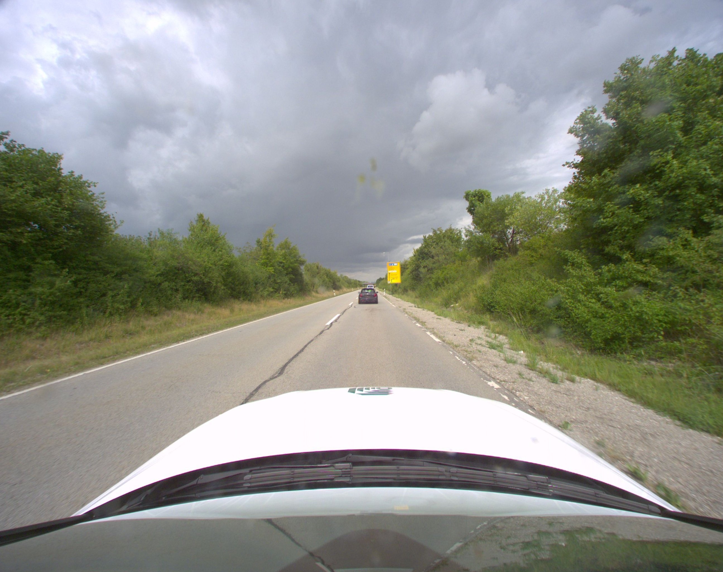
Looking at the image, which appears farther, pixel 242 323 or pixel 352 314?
pixel 352 314

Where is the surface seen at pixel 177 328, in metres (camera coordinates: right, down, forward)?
(-8.13, 1.88, 11.63)

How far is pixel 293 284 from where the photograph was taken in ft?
109

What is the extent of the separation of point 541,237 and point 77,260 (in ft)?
68.1

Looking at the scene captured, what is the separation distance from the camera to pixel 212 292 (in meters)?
17.4

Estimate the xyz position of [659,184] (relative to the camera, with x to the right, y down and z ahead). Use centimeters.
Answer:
(666, -223, 614)

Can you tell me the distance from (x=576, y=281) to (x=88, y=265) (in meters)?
16.6

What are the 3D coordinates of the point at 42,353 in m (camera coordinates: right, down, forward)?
(-8.65, 1.81, 7.22)

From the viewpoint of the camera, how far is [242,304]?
66.6ft

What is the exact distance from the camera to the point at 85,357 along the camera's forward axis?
6507 mm

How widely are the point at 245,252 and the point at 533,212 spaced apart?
2799cm

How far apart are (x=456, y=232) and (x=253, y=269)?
23862mm

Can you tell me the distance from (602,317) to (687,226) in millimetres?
2680

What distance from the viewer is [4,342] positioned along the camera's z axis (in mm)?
7084

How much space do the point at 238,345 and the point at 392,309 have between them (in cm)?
1166

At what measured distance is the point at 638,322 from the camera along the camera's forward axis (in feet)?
18.8

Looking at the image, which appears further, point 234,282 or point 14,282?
point 234,282

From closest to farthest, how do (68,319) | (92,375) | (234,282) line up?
(92,375) < (68,319) < (234,282)

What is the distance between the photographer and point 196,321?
43.0 feet

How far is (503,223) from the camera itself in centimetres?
1915

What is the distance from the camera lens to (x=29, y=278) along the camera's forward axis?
812 cm

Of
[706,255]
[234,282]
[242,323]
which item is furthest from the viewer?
[234,282]

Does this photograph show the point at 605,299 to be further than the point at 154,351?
No
